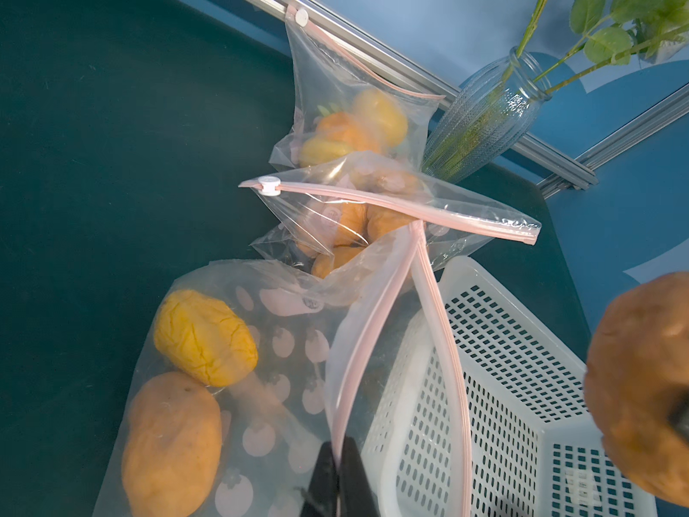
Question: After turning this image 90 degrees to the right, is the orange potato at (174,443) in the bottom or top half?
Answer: top

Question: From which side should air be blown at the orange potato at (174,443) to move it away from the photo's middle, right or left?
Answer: right

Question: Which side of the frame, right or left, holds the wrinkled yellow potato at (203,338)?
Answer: left

